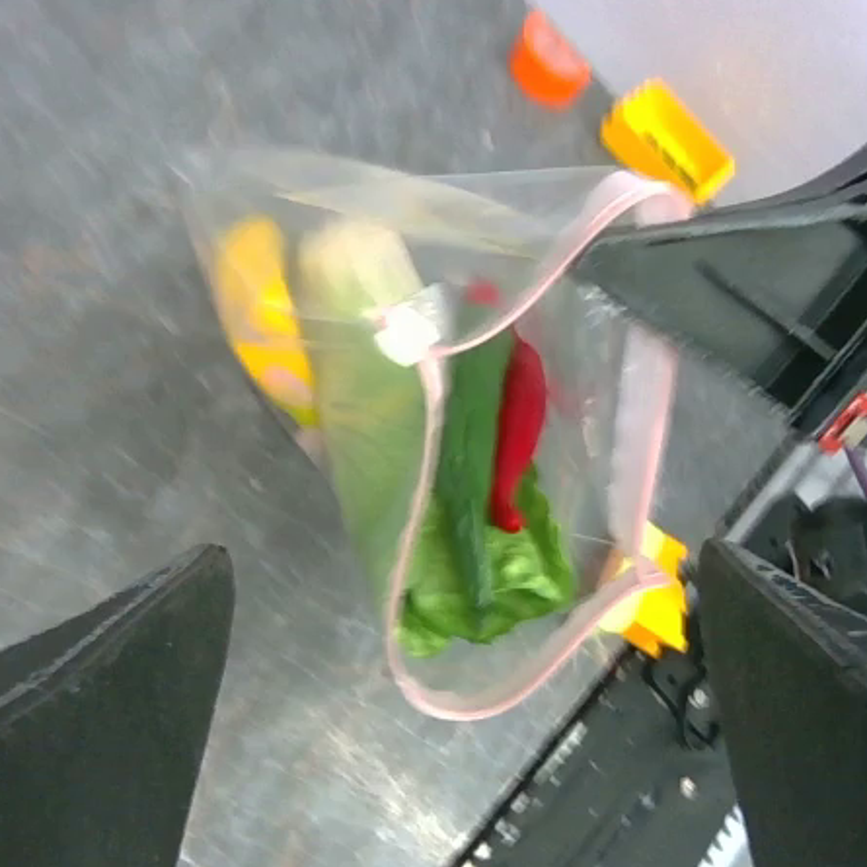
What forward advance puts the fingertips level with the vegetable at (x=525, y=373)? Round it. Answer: about 12cm
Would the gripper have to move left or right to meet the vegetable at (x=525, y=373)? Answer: right
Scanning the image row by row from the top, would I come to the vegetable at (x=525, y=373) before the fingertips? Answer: yes
